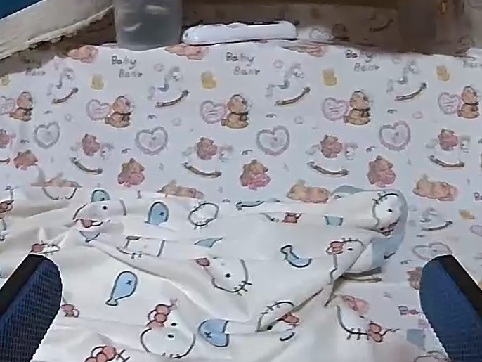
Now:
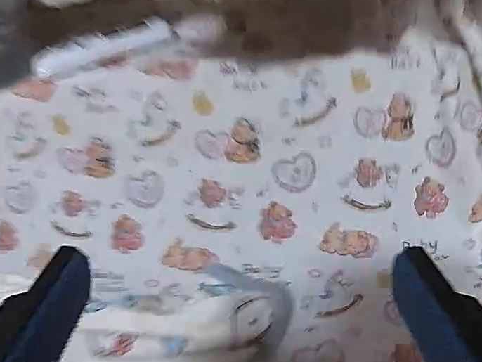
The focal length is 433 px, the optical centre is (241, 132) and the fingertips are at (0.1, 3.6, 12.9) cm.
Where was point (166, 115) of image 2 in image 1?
[301, 82]
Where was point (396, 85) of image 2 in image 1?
[467, 79]
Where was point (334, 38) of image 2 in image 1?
[423, 43]
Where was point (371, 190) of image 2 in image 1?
[450, 153]
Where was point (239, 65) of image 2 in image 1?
[359, 51]
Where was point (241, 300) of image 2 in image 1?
[378, 194]
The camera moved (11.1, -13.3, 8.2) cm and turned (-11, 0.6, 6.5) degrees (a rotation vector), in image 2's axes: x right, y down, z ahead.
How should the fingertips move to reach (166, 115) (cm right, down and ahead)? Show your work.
In image 1: (301, 82)
Lens distortion: small
Corrected for the turn = (301, 82) rotated by (11, -0.6, -6.5) degrees = (288, -12)
Parallax in y = -12 − 115 = -127 px
Pixels from centre = -12 − 132 = -144 px
Depth = (focal length × move down − pixels from centre × move ahead) / parallax = (433 × (-13.3) − (-144) × 8.2) / (-127) = (-5758.9 − (-1180.8)) / (-127) = -4578.1 / (-127) = 36.0 cm
Right of the camera = (x − centre x) × depth / focal length = (166 − 241) × 36.0 / 433 = -6.2 cm
Down from the camera = (y − centre y) × depth / focal length = (115 − 132) × 36.0 / 433 = -1.4 cm
Offset = (right, down, depth) − fingertips = (-6.2, -1.4, 36.0) − (0.1, 3.6, 12.9) = (-6.3, -5.0, 23.1) cm
Between the fingers? no
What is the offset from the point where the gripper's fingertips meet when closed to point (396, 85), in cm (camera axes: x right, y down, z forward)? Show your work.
In image 1: (467, 79)
Lens distortion: too large to triangulate
Depth by eye ≈ 33.9 cm
Right of the camera ≈ 12.8 cm
Down from the camera ≈ -3.9 cm
Offset = (right, down, depth) − fingertips = (12.8, -3.9, 33.9) − (0.1, 3.6, 12.9) = (12.7, -7.5, 21.0) cm
Between the fingers? no
